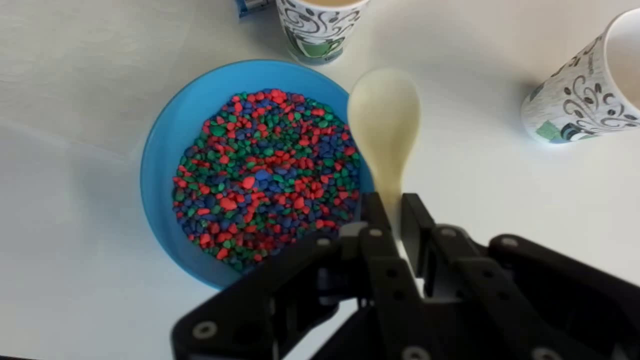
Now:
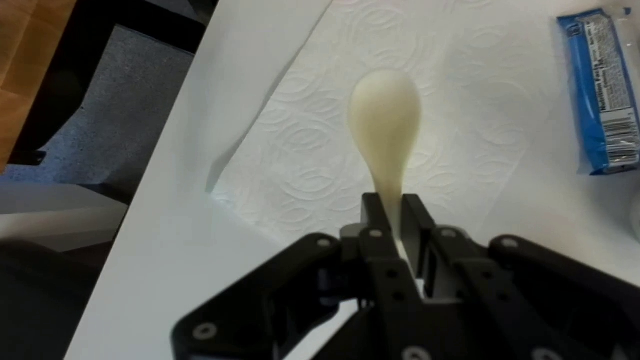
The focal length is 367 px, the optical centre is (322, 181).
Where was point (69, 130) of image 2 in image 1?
out of view
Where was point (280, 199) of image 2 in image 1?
out of view
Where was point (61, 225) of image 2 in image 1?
out of view
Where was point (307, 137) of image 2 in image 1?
[8, 33]
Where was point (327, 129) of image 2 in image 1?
[24, 24]
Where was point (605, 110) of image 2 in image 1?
out of view
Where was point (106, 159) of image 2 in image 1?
out of view
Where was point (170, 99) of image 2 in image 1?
hidden
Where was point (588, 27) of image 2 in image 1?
out of view
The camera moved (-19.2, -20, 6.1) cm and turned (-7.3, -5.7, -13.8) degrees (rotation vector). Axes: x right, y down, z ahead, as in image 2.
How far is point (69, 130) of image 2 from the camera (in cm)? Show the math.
Match in image 1: out of view, so can't triangulate
Estimated depth ~ 97.8 cm
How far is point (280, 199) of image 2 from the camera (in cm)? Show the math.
Match in image 1: out of view, so can't triangulate
Estimated depth ~ 26.5 cm
